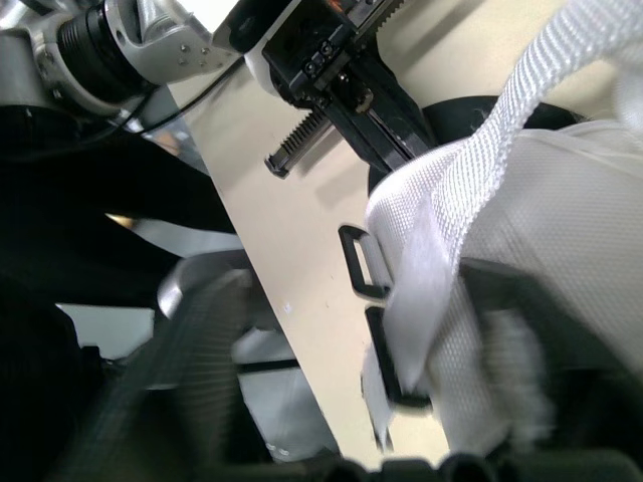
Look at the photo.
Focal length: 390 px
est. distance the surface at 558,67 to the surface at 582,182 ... 3.8 cm
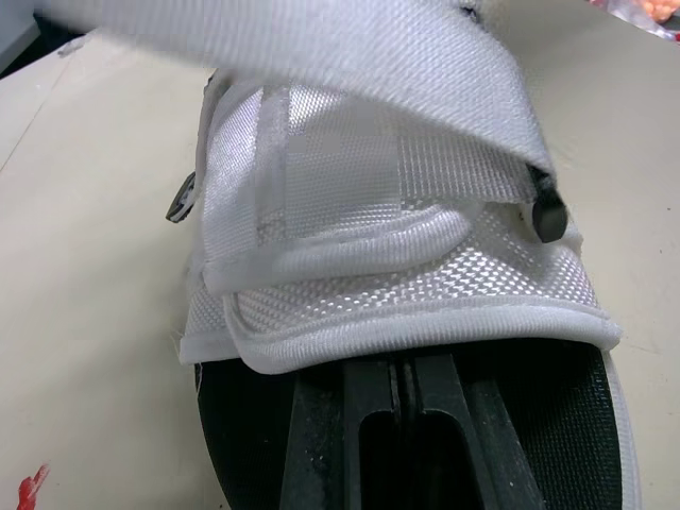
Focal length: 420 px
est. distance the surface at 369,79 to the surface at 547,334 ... 5.1 cm
